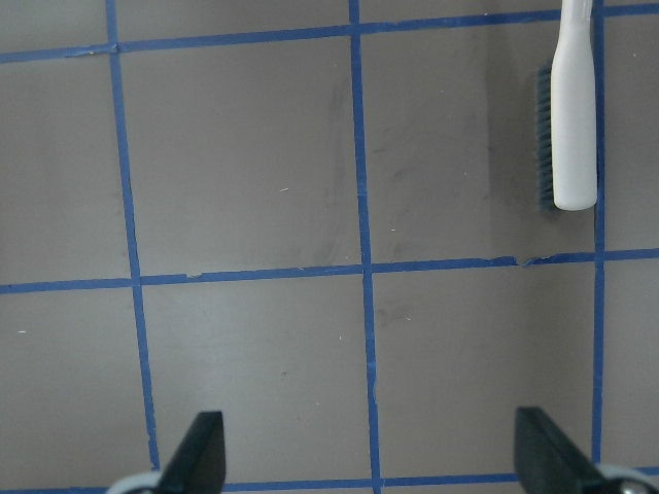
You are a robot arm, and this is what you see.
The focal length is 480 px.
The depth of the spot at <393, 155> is 48 centimetres.
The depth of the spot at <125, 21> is 48 centimetres.
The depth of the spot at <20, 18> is 48 centimetres.
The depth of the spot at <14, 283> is 51 centimetres.
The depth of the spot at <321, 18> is 47 centimetres.
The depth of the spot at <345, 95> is 48 centimetres.
